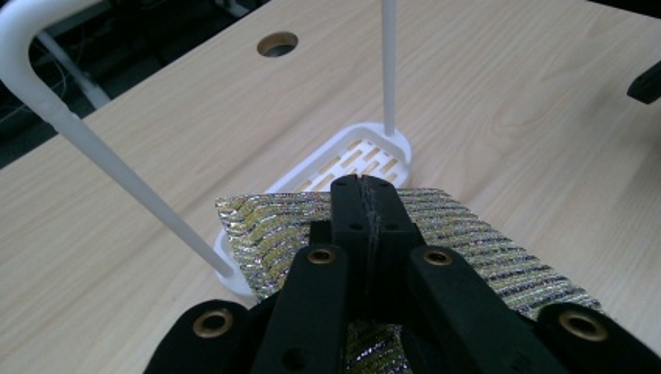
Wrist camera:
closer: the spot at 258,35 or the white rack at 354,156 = The white rack at 354,156
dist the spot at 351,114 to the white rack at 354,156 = 62 millimetres
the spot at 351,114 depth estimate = 314 millimetres
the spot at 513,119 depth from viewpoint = 287 millimetres
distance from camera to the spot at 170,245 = 262 millimetres
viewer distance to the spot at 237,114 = 333 millimetres
